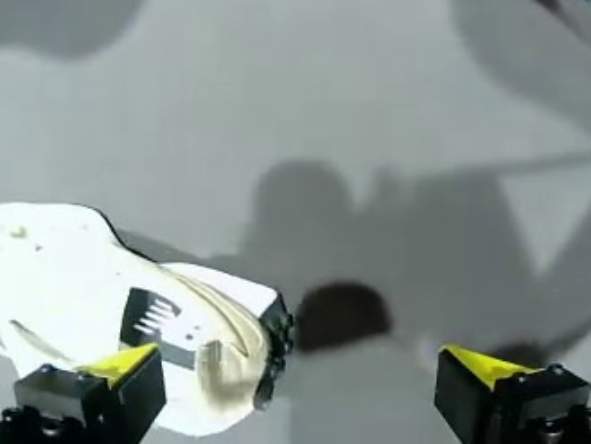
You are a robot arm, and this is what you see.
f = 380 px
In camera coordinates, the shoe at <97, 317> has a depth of 7.4 in.
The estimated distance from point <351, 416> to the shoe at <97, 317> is 7.4 in.
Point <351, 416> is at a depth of 10.1 in.
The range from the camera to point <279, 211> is 10.6 in.
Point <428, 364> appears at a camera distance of 10.1 in.
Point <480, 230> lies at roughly 10.4 in from the camera.
